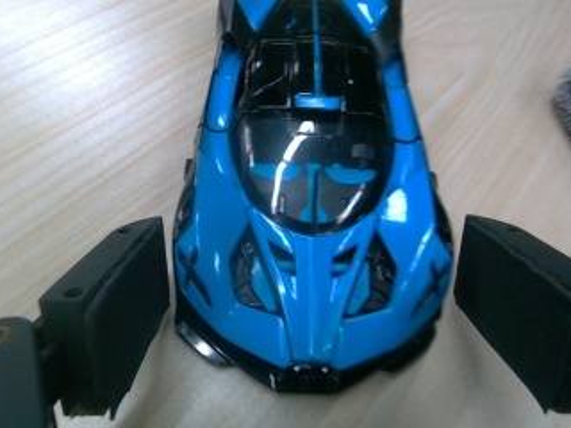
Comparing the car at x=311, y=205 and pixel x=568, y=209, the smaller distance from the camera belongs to the car at x=311, y=205.
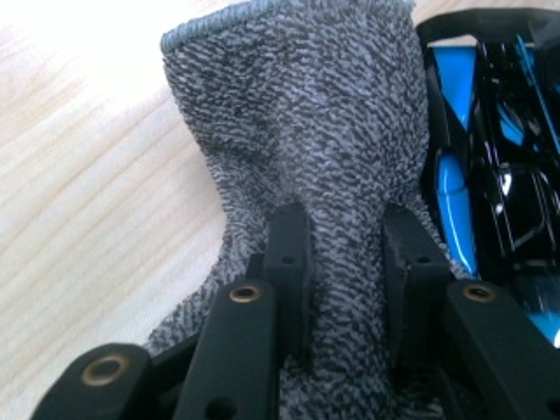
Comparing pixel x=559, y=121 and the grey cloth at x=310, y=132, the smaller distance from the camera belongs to the grey cloth at x=310, y=132.
